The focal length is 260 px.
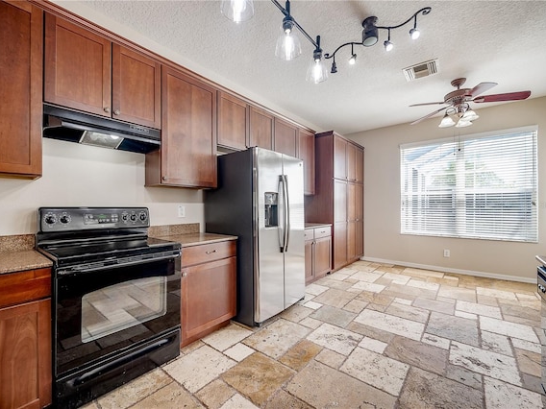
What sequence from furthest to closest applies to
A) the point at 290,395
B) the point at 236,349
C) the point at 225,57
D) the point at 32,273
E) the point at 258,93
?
the point at 258,93 → the point at 225,57 → the point at 236,349 → the point at 290,395 → the point at 32,273

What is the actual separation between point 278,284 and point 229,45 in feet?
8.09

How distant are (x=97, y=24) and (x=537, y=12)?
3537 millimetres

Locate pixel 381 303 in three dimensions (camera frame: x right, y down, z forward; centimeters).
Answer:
(131, 121, 315)

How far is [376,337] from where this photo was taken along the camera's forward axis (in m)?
2.39

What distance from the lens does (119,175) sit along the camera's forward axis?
226 cm

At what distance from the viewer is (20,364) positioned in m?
1.32

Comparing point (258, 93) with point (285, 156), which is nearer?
point (285, 156)

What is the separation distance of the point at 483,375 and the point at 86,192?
3.31 m

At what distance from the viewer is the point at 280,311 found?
9.00ft

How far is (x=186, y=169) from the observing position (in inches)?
95.9

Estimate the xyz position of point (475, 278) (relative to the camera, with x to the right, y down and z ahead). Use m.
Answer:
(3.27, 1.20, 4.24)

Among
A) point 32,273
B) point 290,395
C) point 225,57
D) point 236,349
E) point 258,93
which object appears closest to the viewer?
point 32,273

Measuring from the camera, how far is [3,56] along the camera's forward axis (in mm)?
1481

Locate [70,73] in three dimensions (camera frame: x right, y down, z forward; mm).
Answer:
(-1410, -914, 1745)

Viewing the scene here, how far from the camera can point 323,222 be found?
175 inches

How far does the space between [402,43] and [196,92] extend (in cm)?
207

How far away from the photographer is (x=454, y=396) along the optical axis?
166 cm

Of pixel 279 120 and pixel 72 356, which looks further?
pixel 279 120

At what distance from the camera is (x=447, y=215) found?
4.65 meters

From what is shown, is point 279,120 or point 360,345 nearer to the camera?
point 360,345

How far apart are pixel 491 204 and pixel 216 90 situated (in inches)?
181

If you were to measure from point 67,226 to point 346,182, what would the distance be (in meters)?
4.15
